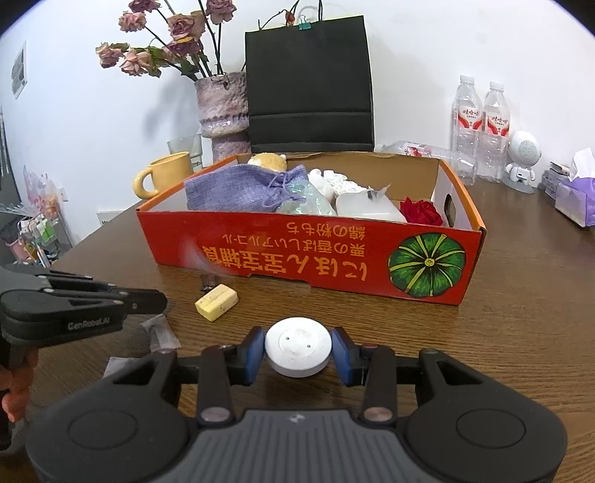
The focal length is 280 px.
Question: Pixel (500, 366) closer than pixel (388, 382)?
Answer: no

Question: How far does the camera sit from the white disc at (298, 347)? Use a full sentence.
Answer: The z-distance from the camera to the white disc at (298, 347) is 134 millimeters.

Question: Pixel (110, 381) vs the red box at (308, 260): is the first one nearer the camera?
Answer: yes

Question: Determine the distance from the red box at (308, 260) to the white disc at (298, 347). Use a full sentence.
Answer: The vector from the red box at (308, 260) to the white disc at (298, 347) has a length of 98 millimeters.

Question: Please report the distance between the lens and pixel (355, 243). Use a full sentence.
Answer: From the viewpoint of this photo, pixel (355, 243) is 197 millimeters away.

